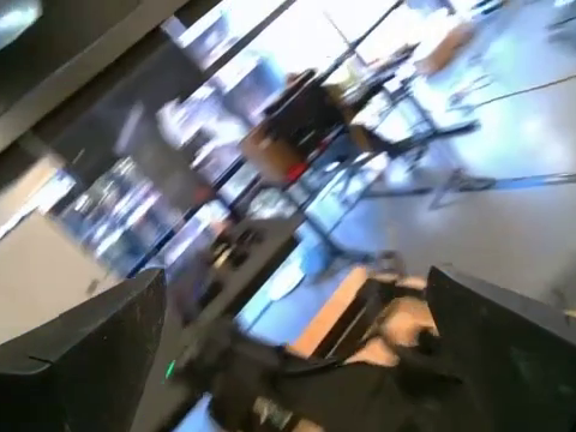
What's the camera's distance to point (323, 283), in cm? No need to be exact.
294 centimetres

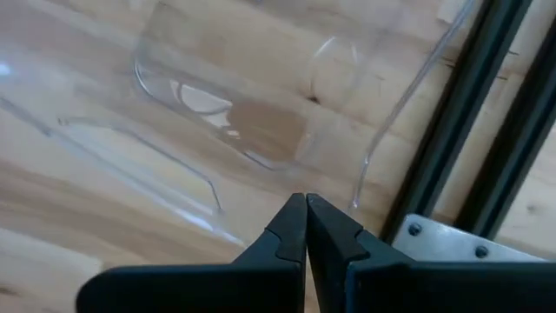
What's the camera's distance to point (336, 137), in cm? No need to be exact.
22 centimetres

